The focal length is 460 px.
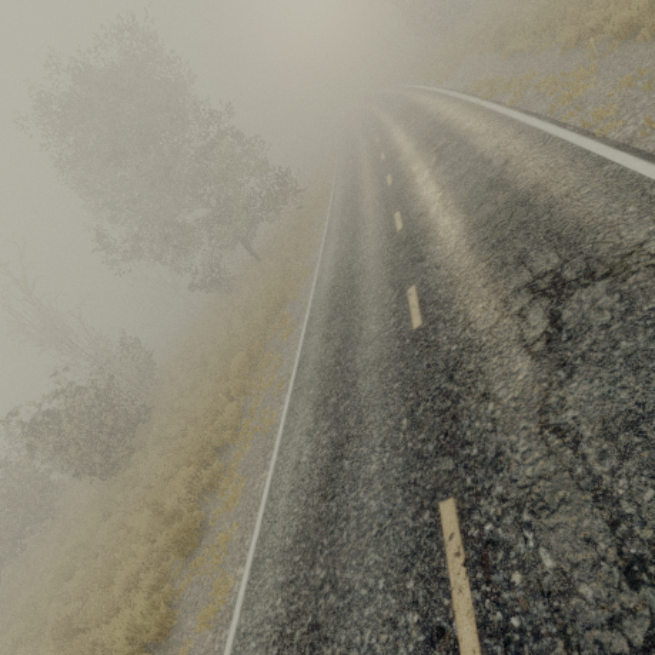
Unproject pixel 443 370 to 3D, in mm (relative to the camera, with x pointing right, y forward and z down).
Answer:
(1554, 6155, 593)

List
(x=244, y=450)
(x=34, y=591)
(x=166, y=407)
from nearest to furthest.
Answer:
(x=244, y=450) < (x=34, y=591) < (x=166, y=407)

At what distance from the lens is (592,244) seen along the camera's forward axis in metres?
5.75

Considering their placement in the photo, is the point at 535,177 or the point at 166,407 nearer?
the point at 535,177

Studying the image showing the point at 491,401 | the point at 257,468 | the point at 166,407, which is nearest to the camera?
the point at 491,401

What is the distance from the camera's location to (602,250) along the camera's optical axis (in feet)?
18.2

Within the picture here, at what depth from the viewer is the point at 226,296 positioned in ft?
100

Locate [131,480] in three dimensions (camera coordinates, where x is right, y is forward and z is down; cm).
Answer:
(-689, 1567, 541)

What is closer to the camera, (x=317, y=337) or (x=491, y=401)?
(x=491, y=401)

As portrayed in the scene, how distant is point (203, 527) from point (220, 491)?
2.57ft

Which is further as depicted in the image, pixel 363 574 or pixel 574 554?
pixel 363 574

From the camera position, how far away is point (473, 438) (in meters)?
4.87

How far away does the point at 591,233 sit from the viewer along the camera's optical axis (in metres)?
5.94

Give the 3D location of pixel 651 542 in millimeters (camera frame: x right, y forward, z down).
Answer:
(2172, 3011, 1452)

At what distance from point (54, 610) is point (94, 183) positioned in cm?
2300

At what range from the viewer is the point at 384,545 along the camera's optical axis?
4738 millimetres

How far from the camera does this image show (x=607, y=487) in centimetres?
348

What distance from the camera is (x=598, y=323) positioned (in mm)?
4760

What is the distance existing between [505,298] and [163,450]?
1243cm

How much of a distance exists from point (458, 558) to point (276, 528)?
3.50m

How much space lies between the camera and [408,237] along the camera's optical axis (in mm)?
10910

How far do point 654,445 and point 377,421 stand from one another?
11.6 feet
